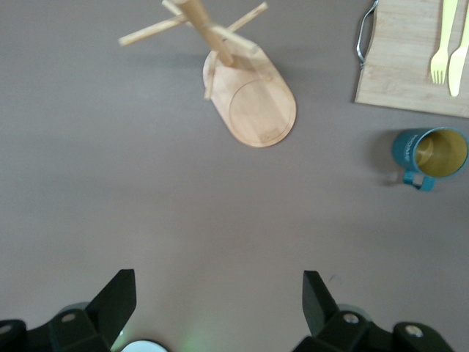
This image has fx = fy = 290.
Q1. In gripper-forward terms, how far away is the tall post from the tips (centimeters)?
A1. 25.1 cm.

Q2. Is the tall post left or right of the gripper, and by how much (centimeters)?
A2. 2.1 cm to the left.

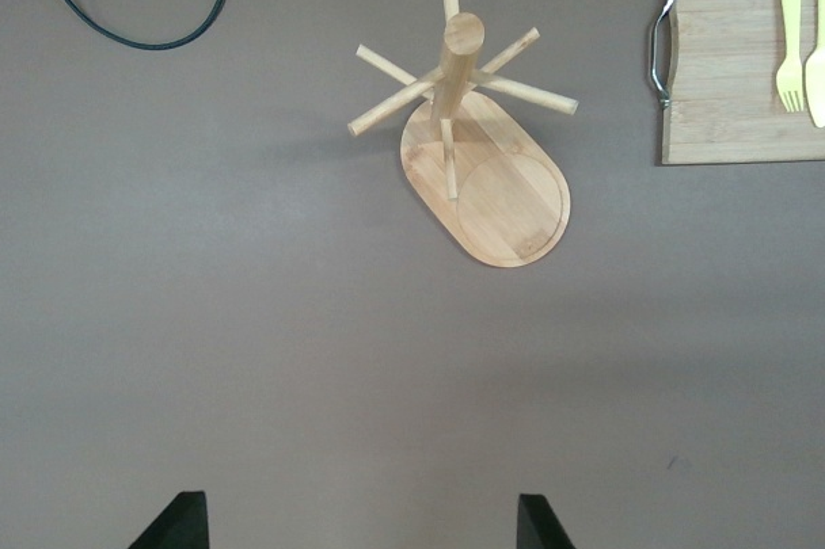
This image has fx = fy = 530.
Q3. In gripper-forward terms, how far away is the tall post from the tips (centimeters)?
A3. 16.4 cm.

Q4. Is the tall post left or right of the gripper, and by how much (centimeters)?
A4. 5.1 cm to the right.

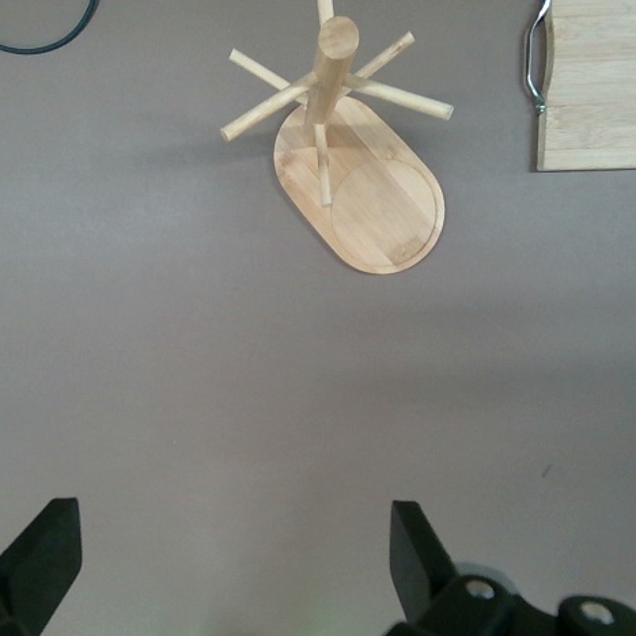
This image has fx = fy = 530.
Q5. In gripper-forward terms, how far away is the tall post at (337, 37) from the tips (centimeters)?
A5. 16.1 cm.

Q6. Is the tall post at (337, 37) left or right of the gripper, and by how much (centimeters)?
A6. 5.1 cm to the right.

